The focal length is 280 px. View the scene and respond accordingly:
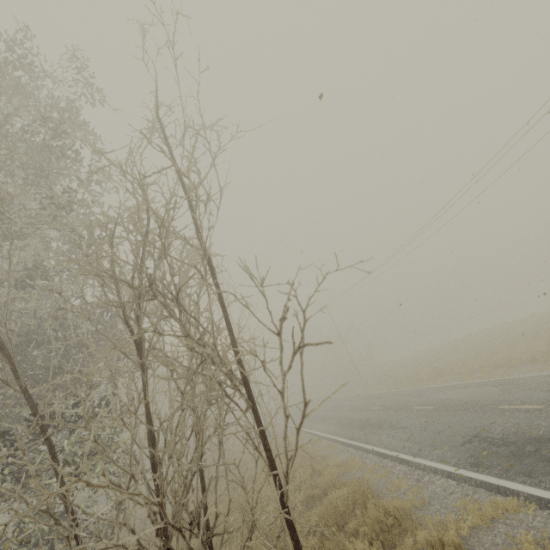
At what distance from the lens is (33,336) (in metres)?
8.28

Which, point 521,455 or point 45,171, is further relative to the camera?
point 45,171

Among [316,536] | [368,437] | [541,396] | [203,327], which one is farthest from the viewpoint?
[368,437]

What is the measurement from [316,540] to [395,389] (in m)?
17.6

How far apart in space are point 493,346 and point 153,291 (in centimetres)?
2520

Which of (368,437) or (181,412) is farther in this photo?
(368,437)

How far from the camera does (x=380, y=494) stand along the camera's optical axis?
7.92 metres

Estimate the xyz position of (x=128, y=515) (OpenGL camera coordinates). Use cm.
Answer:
(-186, -305, -349)

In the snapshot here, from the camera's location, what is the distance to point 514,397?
984 centimetres

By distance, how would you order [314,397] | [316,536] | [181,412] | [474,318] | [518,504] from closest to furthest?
[181,412]
[518,504]
[316,536]
[314,397]
[474,318]

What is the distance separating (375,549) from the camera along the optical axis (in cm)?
533

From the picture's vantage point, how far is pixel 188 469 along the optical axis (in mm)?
3865

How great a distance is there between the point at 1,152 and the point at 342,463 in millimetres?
14900

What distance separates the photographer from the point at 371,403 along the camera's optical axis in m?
19.6

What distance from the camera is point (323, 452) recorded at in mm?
14188

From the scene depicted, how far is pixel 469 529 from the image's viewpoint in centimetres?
526

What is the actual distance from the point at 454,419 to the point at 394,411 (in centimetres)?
518

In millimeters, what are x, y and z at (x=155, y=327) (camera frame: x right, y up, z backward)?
(-1757, -780, -4059)

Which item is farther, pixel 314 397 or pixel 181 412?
pixel 314 397

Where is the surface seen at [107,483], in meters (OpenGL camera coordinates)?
(-1.46, -1.82, -2.41)

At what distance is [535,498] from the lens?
17.1 feet

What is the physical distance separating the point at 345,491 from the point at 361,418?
978cm

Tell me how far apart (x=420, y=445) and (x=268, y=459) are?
326 inches
